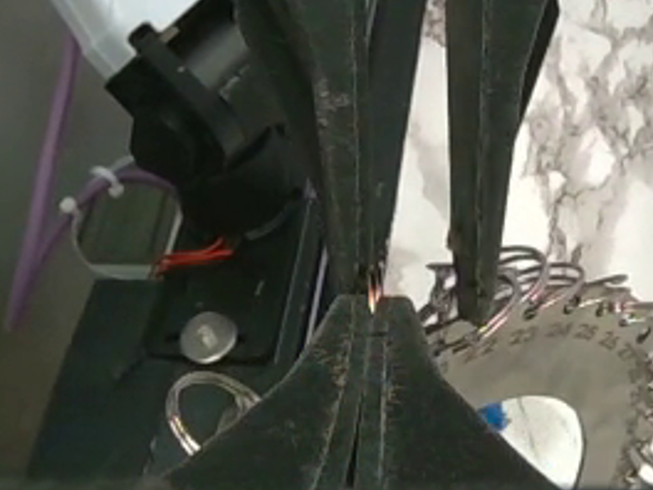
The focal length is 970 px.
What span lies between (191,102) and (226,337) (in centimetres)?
13.2

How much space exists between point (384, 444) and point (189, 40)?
1.232 feet

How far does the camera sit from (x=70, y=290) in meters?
0.557

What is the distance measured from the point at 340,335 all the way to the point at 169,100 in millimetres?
339

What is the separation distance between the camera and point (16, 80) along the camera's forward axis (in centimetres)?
67.8

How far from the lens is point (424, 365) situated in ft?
0.371

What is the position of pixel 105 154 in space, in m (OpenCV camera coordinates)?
(-0.137, -0.057, 0.618)

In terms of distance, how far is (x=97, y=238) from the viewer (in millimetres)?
576

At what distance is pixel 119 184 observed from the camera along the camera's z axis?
0.598 meters

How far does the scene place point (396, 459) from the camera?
8.6cm

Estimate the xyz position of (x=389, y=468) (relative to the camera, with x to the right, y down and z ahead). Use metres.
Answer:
(0.005, 0.019, 0.083)

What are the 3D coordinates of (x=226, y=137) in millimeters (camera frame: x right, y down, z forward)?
(-45, -50, 451)

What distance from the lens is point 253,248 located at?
542 millimetres

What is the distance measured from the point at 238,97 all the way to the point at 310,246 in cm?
11.5

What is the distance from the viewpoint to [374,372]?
0.111 metres

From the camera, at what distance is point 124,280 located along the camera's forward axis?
0.551m

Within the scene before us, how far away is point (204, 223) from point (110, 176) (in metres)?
0.095
